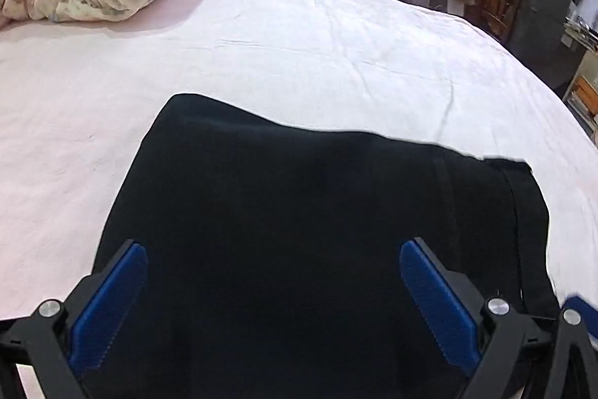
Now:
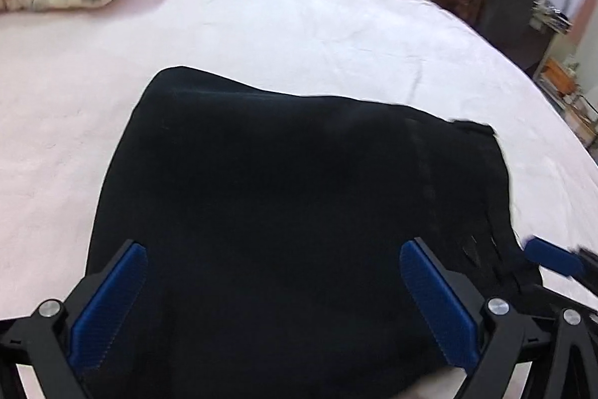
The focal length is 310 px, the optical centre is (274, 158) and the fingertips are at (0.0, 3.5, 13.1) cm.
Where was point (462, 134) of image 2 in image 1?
[493, 173]
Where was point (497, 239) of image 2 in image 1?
[526, 291]
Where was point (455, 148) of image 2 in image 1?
[485, 190]
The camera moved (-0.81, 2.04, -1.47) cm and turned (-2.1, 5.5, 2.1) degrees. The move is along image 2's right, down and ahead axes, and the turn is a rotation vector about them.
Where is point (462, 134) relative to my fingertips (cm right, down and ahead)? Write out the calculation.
In image 1: (493, 173)
Lens distortion: too large to triangulate
Estimated depth ≈ 23.2 cm
Right of the camera ≈ 16.2 cm
Down from the camera ≈ -2.1 cm
Offset = (right, down, depth) - fingertips = (16.2, -2.1, 23.2) - (0.0, 3.5, 13.1) = (16.2, -5.6, 10.1) cm
Is that point where the fingertips would close? no
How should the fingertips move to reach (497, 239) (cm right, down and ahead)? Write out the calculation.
In image 1: (526, 291)
Lens distortion: too large to triangulate
Estimated depth ≈ 19.1 cm
Right of the camera ≈ 17.6 cm
Down from the camera ≈ 6.4 cm
Offset = (right, down, depth) - fingertips = (17.6, 6.4, 19.1) - (0.0, 3.5, 13.1) = (17.6, 2.9, 6.0) cm
Is that point where the fingertips would close? no
